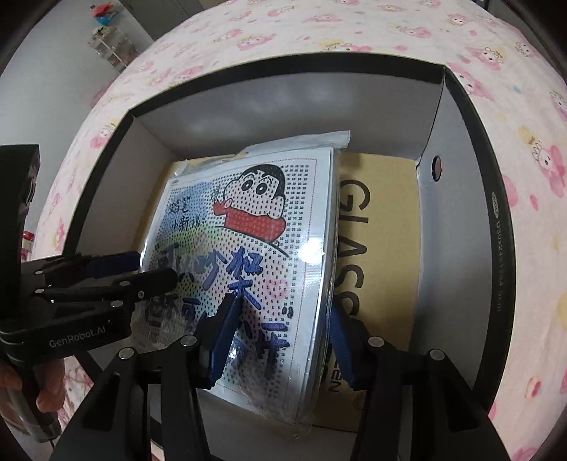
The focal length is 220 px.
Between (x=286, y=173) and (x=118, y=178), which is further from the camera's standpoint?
(x=118, y=178)

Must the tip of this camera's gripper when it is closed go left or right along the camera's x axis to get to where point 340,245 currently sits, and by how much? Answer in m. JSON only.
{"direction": "right", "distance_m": 0.039}

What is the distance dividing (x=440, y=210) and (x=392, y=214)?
36mm

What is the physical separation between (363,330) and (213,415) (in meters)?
0.115

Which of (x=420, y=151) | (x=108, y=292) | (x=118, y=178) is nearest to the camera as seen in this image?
(x=108, y=292)

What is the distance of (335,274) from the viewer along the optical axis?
0.458ft

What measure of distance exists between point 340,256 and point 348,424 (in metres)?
0.120

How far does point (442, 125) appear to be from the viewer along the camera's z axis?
0.341ft

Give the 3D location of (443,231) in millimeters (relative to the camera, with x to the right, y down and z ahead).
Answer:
(105, -8, 112)

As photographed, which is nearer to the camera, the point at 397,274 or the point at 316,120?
the point at 397,274

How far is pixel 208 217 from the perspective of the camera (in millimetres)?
155

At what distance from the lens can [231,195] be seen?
5.94 inches

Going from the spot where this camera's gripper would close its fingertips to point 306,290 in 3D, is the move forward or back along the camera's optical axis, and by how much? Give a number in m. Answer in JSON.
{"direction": "back", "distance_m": 0.020}

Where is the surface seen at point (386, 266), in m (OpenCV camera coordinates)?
(0.069, 0.015, 0.132)

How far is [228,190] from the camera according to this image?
15.4 centimetres

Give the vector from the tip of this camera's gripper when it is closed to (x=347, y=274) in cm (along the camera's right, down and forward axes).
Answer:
(4.3, -1.6, 0.8)

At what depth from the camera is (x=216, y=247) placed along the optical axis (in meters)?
0.142

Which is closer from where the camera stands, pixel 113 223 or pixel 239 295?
pixel 239 295

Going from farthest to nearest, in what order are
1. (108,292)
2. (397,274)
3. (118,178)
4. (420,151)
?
1. (118,178)
2. (420,151)
3. (397,274)
4. (108,292)

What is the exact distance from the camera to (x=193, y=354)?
6.9cm

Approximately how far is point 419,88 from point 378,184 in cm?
8.2

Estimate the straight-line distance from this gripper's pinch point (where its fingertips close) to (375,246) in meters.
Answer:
0.071

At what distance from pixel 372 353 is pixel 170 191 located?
212mm

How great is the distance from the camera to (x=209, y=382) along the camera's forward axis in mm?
63

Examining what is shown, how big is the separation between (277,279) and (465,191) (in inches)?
4.58

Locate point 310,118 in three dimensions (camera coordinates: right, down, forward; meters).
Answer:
(0.025, -0.101, 0.158)

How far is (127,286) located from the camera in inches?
4.43
